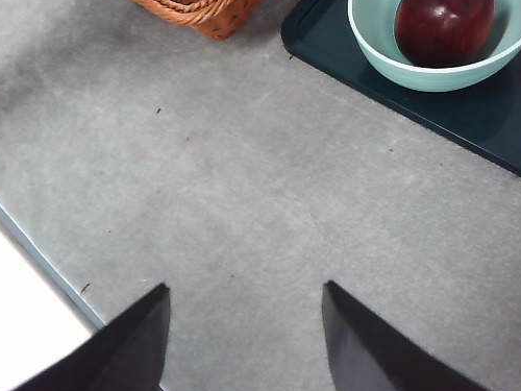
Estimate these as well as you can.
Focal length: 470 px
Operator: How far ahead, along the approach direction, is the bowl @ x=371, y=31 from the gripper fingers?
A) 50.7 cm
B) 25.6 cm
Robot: B
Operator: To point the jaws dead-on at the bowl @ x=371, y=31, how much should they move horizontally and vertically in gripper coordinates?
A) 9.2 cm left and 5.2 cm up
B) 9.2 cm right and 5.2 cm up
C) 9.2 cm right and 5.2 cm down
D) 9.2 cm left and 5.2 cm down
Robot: B
